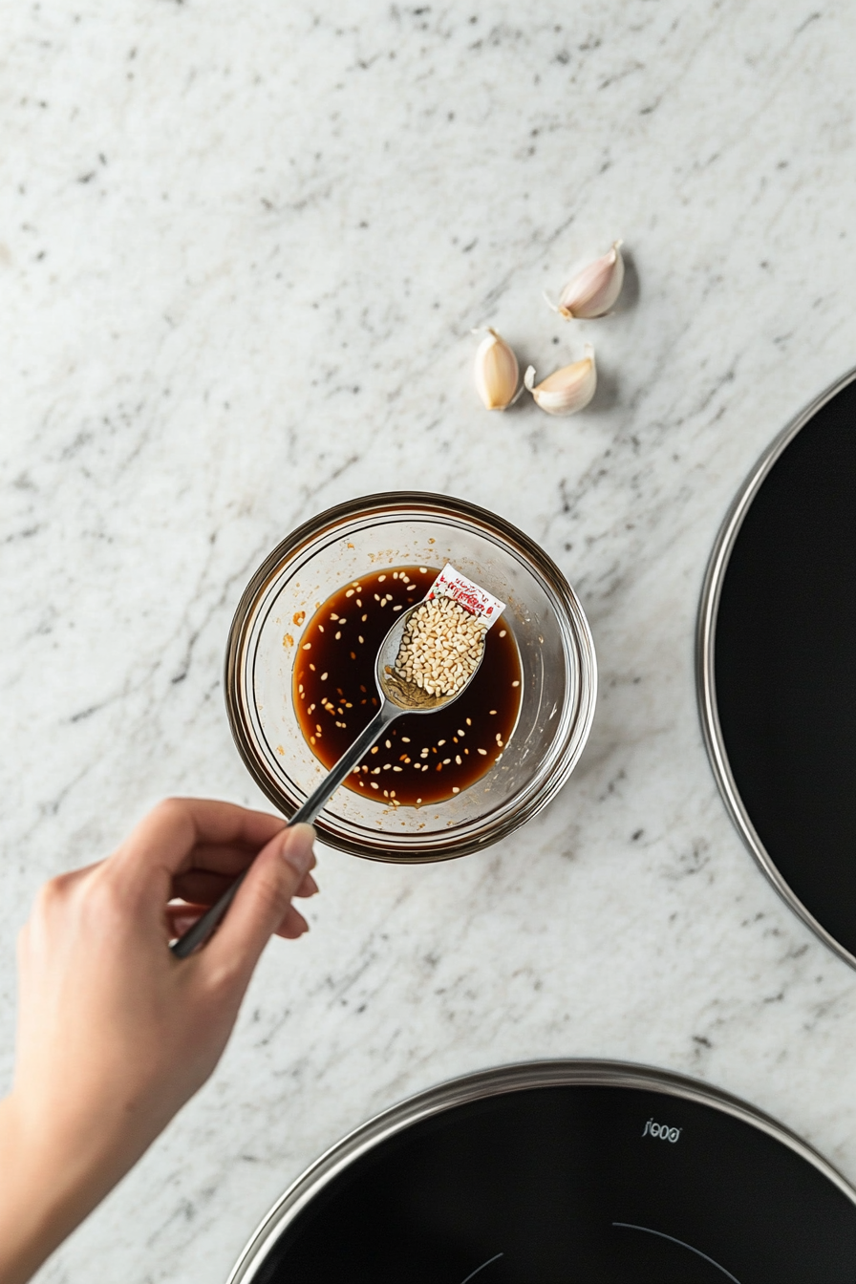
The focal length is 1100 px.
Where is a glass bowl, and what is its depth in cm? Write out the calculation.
Location: (526, 619)
Endpoints: (246, 588), (580, 753)
Size in pixels = √((580 − 246)² + (753 − 588)²) = 373 px
Real size ≈ 12.0 cm
Distance = focal length × real size / size in pixels = 1100 × 12.0 / 373 = 35.4 cm
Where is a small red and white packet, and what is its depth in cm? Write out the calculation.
Location: (466, 594)
Endpoints: (437, 578), (501, 614)
Size in pixels = √((501 − 437)² + (614 − 578)²) = 73 px
Real size ≈ 2.4 cm
Distance = focal length × real size / size in pixels = 1100 × 2.4 / 73 = 36.2 cm
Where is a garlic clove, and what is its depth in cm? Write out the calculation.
Location: (593, 288)
Endpoints: (565, 318), (621, 243)
Size in pixels = √((621 − 565)² + (318 − 243)²) = 94 px
Real size ≈ 3.0 cm
Distance = focal length × real size / size in pixels = 1100 × 3.0 / 94 = 35.1 cm
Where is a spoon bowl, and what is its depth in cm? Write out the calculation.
Location: (403, 687)
Endpoints: (387, 634), (432, 713)
Size in pixels = √((432 − 387)² + (713 − 634)²) = 91 px
Real size ≈ 2.9 cm
Distance = focal length × real size / size in pixels = 1100 × 2.9 / 91 = 35.1 cm
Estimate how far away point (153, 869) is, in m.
0.282
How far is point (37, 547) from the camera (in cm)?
36.3
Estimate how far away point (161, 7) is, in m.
0.354
